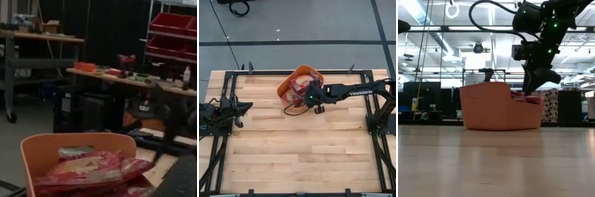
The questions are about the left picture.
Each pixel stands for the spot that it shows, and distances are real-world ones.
- Compute the norm of the vector from the point at column 73, row 70 to the point at column 140, row 190.
- About 3.07 metres
- Estimate the camera's range to the red popcorn packets near column 91, row 182.
- About 0.41 metres
- Estimate the real-world distance between the point at column 47, row 9 and the red popcorn packets near column 91, row 182.
- About 5.06 metres
